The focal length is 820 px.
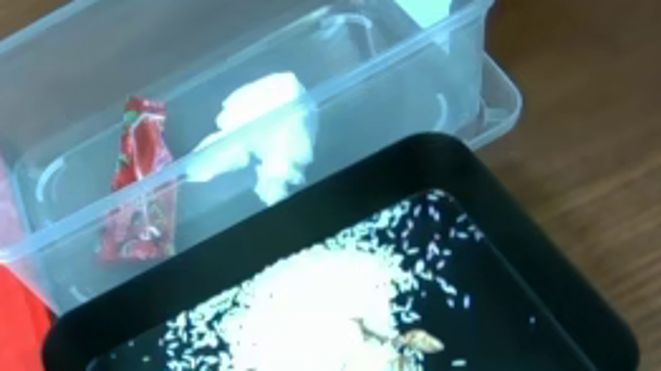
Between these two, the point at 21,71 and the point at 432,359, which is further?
the point at 21,71

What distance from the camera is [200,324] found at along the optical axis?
47.7 centimetres

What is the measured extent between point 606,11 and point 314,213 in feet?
0.78

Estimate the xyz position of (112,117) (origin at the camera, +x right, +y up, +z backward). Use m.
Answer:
(-0.160, 0.050, -0.591)

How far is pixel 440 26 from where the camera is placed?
1.494ft

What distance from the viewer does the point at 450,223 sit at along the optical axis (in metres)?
0.49

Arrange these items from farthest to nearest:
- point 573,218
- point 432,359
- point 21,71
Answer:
1. point 21,71
2. point 573,218
3. point 432,359

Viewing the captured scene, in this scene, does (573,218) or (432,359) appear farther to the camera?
(573,218)

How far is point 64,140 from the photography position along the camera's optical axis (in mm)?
585

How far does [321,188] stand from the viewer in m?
0.48

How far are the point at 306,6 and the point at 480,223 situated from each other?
0.733 feet

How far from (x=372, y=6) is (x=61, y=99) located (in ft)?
0.74

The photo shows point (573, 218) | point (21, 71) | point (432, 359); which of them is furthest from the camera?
point (21, 71)

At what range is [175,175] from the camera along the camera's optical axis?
0.43 m

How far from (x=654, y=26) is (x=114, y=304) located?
14.71 inches

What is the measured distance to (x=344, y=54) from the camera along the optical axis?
0.59 metres

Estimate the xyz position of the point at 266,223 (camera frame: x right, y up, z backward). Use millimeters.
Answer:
(-39, -22, -481)

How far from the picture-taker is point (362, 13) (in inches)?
23.92

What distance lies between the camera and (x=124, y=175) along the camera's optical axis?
1.795ft

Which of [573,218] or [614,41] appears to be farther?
[614,41]

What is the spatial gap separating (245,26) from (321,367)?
10.58 inches

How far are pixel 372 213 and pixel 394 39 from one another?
0.458 ft

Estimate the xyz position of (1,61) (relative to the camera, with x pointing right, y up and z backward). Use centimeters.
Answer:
(-21.7, 8.3, -52.3)
